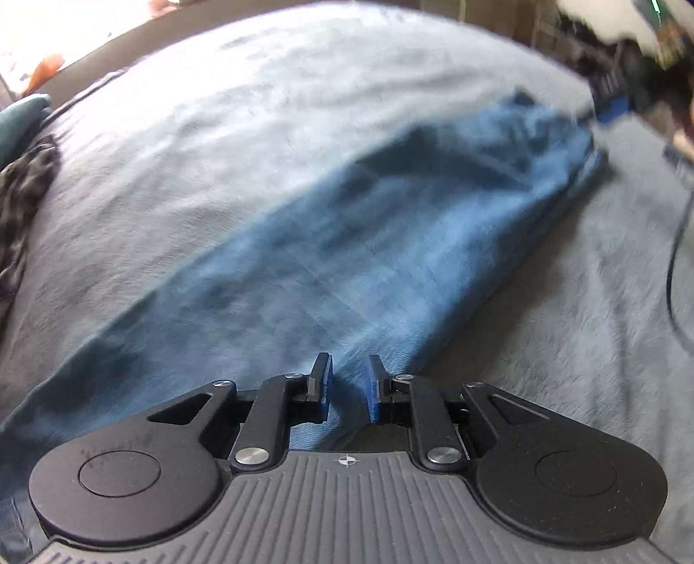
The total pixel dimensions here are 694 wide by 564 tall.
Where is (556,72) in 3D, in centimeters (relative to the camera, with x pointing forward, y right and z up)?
(47.2, 44.4, 46.0)

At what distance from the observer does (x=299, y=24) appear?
66.1 cm

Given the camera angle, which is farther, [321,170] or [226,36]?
[226,36]

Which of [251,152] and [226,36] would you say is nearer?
[251,152]

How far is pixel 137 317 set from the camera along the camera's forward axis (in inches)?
6.57

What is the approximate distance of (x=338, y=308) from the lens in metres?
0.17

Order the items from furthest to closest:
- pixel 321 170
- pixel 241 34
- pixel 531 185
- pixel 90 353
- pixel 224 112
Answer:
pixel 241 34
pixel 224 112
pixel 321 170
pixel 531 185
pixel 90 353

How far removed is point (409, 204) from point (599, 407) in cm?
18.2

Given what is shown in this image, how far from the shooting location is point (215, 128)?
34.4cm

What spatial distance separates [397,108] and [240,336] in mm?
314

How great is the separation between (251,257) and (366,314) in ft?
0.26

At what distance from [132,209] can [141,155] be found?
0.12 meters

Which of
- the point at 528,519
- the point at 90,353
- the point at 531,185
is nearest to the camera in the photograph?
the point at 528,519

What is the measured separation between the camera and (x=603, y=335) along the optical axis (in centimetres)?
17.2

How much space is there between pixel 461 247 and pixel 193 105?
0.45m

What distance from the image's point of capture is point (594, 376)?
159mm

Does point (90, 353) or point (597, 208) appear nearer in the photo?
point (90, 353)

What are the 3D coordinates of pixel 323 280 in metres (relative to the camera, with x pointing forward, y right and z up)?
(0.178, -0.014, 0.004)

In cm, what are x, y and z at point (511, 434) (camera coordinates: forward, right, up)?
(6.4, 3.8, -3.4)

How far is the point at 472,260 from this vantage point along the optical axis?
0.572 feet

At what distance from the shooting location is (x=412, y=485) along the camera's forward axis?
0.05 metres

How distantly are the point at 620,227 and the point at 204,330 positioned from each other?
0.35m

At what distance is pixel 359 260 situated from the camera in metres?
0.18
